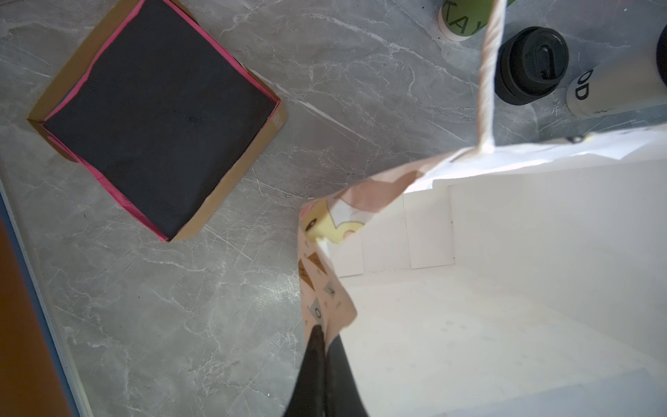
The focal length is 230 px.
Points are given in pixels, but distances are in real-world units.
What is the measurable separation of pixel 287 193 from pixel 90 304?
1.003ft

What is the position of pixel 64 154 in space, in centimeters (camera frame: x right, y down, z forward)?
(-29.6, -5.4, 26.4)

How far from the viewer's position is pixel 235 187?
1.075ft

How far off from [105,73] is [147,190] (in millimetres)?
137

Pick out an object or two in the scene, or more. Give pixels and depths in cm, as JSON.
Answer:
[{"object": "black napkin", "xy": [159, 115], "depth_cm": 27.9}]

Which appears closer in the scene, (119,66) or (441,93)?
(119,66)

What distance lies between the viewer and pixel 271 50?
32.7 cm

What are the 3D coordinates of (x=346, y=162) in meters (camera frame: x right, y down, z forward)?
(0.028, -0.057, 0.336)

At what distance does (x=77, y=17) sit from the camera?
0.311 m

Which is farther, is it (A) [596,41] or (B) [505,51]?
(A) [596,41]

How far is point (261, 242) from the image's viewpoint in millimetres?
332

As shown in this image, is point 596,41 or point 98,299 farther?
point 596,41

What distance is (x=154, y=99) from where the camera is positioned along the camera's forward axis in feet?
0.912

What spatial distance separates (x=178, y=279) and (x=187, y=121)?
7.91 inches

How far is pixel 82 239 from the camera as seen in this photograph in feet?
1.044

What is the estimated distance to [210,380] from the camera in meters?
0.333

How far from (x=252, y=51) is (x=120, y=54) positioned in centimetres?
15.2

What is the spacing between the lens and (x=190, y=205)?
0.283 m
